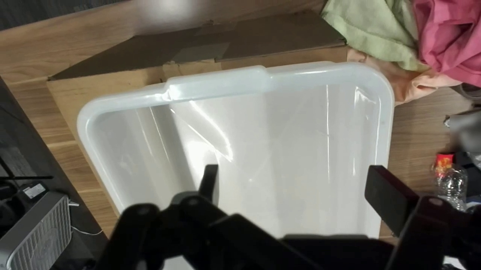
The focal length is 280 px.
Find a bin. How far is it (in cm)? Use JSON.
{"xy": [218, 84], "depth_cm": 21.1}
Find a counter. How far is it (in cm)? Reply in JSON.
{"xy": [417, 150], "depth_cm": 63.9}
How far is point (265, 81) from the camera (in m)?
0.21
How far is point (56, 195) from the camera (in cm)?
200.0
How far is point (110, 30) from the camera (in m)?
0.57
